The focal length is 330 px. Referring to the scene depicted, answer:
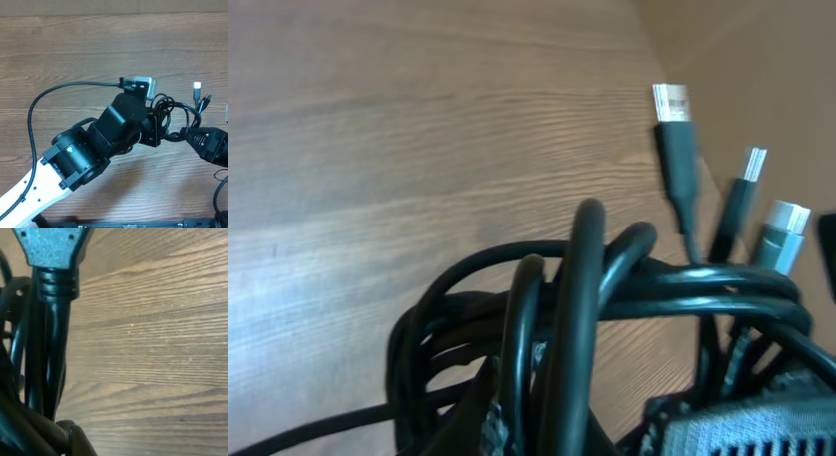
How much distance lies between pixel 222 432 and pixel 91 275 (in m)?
0.296

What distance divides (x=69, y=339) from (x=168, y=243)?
0.732 ft

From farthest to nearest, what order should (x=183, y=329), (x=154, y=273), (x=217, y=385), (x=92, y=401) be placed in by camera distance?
(x=92, y=401), (x=154, y=273), (x=183, y=329), (x=217, y=385)

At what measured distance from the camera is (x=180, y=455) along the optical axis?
39.1 centimetres

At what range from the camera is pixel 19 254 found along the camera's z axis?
714 millimetres

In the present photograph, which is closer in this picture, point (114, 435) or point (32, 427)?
point (32, 427)

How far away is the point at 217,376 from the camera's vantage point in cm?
37.1

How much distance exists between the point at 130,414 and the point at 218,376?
0.426 ft

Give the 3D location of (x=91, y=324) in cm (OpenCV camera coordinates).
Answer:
(-3.6, -2.7, 51.7)

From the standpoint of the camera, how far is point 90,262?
53.2 centimetres

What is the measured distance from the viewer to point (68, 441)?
0.085 m

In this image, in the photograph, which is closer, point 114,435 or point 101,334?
point 114,435

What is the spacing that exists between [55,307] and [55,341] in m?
0.012

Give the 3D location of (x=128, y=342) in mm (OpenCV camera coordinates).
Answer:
(17, 0, 461)

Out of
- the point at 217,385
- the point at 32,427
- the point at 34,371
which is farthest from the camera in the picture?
the point at 217,385

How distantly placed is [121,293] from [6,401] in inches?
16.23

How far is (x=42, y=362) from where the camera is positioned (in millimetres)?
106

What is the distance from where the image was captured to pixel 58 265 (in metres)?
0.089

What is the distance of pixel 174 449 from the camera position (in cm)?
39.6

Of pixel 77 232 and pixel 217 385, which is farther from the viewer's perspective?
pixel 217 385

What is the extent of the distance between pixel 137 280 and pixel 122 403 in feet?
0.555

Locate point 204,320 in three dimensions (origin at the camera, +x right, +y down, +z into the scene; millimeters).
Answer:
(97, -24, 386)

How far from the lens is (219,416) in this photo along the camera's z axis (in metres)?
0.365
